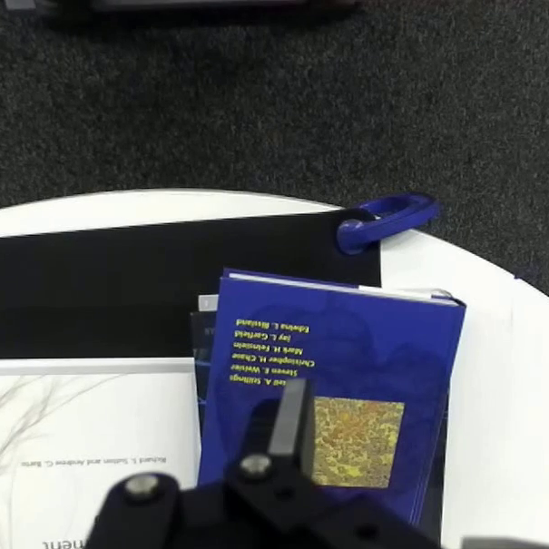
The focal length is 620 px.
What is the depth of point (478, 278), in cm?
55.1
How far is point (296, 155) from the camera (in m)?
1.190
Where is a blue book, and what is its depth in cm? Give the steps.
Location: (357, 338)
Edge pixels: (210, 367), (444, 411)
Size in pixels = √((444 − 210)² + (411 − 367)²) = 238 px
Actual size ≈ 18.3 cm
Depth = focal length × actual size / size in pixels = 620 × 18.3 / 238 = 47.7 cm
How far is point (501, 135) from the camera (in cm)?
125.0
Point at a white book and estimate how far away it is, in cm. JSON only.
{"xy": [72, 425], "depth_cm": 48.6}
